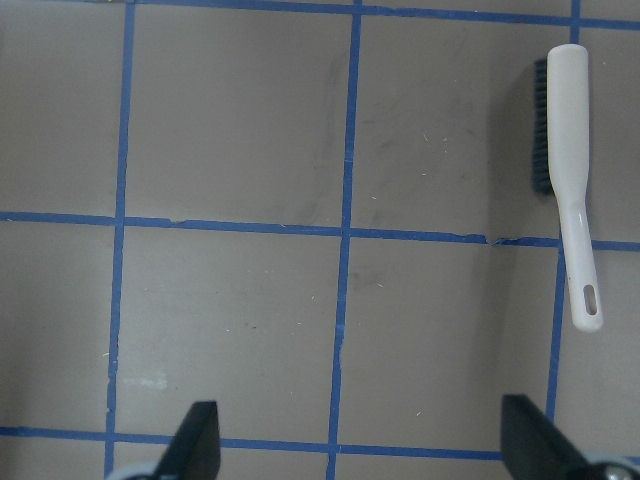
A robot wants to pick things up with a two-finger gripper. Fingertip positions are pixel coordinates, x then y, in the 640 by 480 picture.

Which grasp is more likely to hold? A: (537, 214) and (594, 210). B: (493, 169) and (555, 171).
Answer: A

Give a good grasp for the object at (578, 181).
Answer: [[526, 183], [590, 184]]

